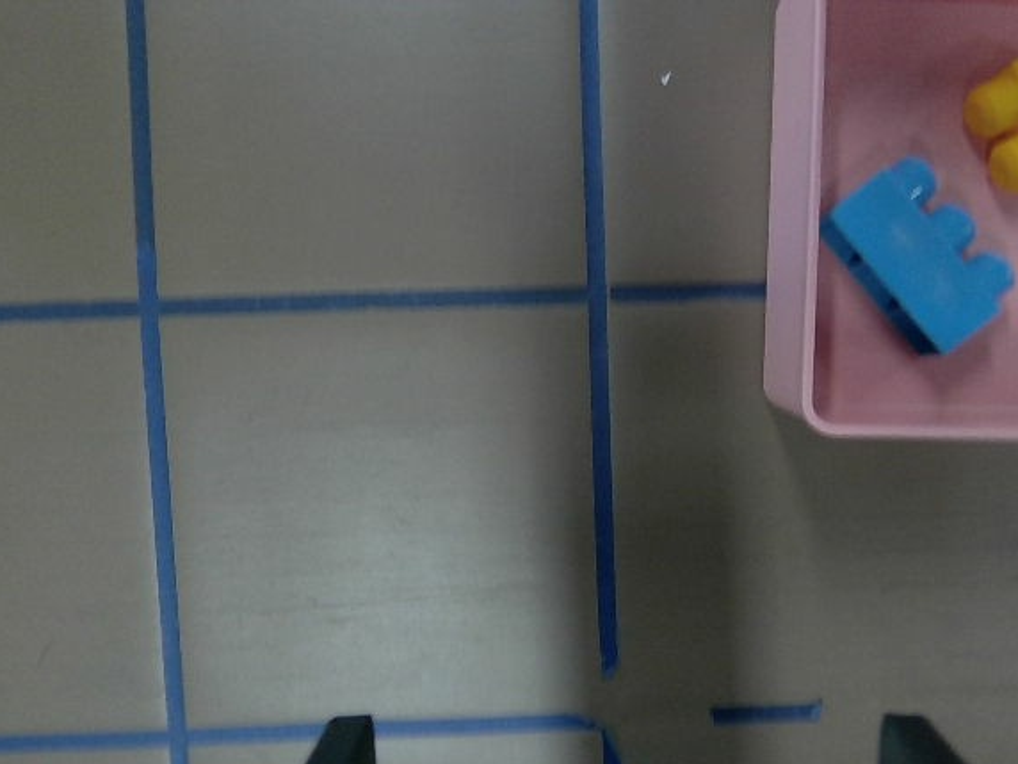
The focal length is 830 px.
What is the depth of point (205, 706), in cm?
45.7
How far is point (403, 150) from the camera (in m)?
0.441
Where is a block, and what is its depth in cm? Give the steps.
Location: (903, 250)
Edges: (863, 186), (979, 330)
Size in pixels = √((979 - 863)² + (330 - 186)²) = 185 px
Physical size ≈ 9.3 cm
Depth = focal length × physical size / size in pixels = 830 × 9.3 / 185 = 41.7 cm
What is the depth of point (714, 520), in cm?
45.5
